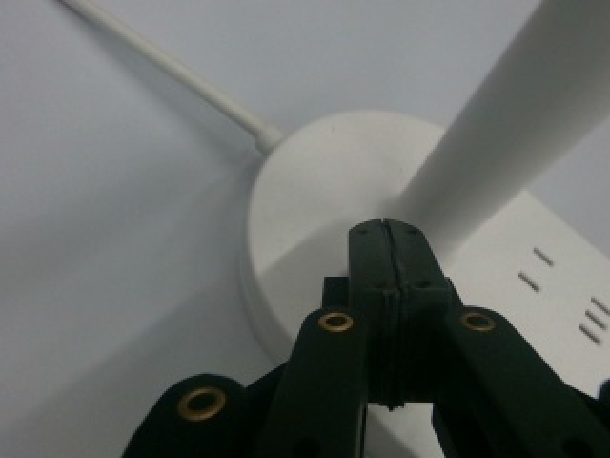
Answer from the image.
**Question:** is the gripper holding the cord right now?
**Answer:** No, it isn't.

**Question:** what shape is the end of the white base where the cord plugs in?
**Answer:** It's rounded, like part of a circle.

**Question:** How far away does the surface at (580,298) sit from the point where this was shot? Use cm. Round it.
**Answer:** 13

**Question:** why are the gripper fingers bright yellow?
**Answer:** They aren't yellow, they're a very dark, nearly black color.

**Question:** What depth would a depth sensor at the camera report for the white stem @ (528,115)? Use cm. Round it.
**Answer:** 7

